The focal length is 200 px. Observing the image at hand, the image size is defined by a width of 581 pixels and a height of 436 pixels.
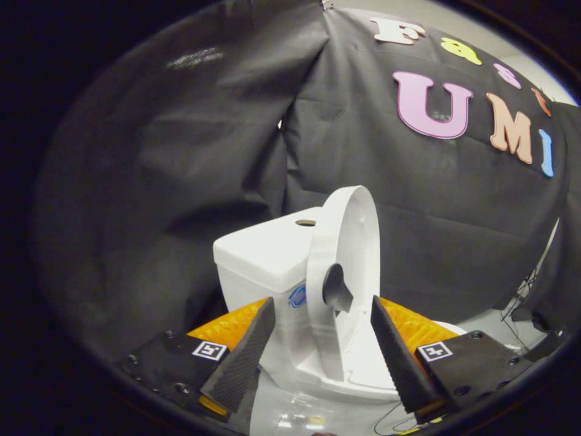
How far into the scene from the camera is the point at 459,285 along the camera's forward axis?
573mm

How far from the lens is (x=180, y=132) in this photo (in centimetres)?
30.1

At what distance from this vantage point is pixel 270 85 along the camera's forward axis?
0.439m

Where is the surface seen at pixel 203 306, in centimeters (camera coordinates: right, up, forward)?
(-19.1, -20.0, 34.4)

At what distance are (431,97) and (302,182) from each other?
0.604 m

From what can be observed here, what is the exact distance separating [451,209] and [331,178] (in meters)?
0.452

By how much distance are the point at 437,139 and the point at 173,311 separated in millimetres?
899

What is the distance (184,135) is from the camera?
1.018ft

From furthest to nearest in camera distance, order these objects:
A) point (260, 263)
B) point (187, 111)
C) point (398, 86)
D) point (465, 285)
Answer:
point (465, 285) → point (398, 86) → point (187, 111) → point (260, 263)

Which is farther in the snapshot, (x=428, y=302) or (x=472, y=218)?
(x=428, y=302)

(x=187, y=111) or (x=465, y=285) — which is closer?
(x=187, y=111)

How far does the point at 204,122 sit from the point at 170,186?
0.166 m

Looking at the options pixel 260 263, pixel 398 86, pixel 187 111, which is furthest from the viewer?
pixel 398 86

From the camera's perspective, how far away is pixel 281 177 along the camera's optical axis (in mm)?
609

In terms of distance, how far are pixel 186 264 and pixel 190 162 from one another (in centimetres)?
21.2

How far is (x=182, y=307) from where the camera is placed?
30.4 cm

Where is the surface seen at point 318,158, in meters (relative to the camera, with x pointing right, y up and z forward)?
(0.084, 0.227, 0.626)

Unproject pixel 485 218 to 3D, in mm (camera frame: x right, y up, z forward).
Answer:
(728, 7, 482)

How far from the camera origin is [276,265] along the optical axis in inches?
7.23

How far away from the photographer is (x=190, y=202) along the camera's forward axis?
0.334m

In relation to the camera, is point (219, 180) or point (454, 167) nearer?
point (219, 180)

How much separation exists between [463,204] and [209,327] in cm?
79.2

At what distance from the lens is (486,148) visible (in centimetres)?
40.8
